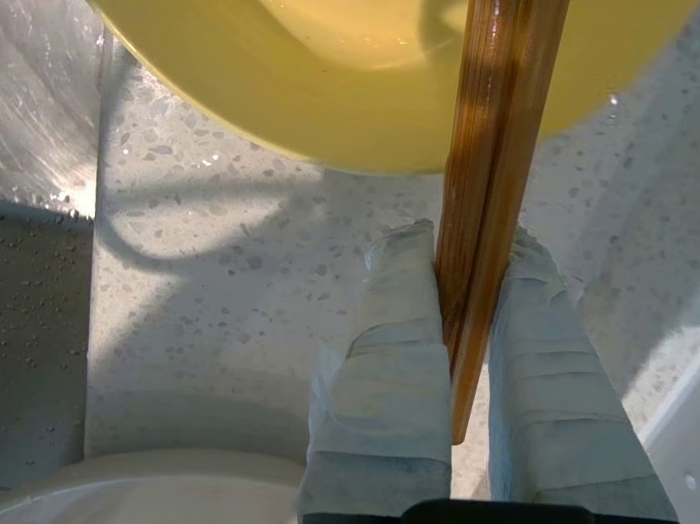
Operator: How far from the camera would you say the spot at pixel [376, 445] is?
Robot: about 0.080 meters
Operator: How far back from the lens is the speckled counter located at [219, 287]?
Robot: about 0.182 meters
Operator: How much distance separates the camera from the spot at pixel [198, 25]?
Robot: about 0.114 meters
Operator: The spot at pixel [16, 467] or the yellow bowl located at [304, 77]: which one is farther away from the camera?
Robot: the spot at pixel [16, 467]
